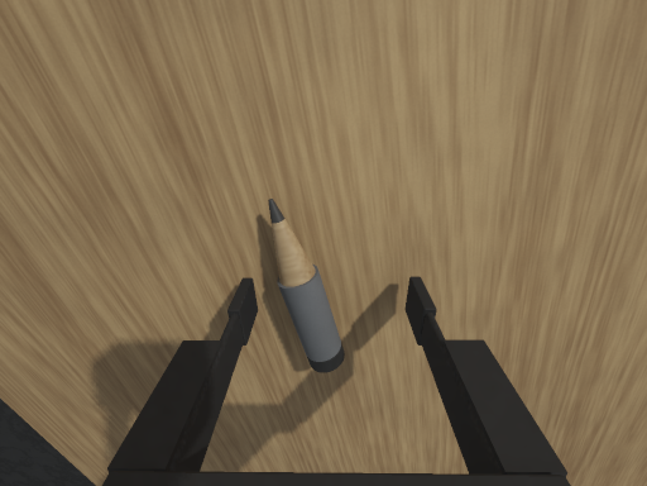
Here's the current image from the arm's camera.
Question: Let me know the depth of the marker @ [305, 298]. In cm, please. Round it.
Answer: 12 cm

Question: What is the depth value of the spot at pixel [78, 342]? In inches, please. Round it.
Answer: 6 in

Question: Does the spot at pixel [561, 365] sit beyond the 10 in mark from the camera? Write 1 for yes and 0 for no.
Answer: 0

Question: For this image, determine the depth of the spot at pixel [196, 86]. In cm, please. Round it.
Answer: 10 cm

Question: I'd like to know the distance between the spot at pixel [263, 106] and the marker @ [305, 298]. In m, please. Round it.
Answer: 0.08 m

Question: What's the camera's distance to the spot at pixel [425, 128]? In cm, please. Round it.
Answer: 11 cm

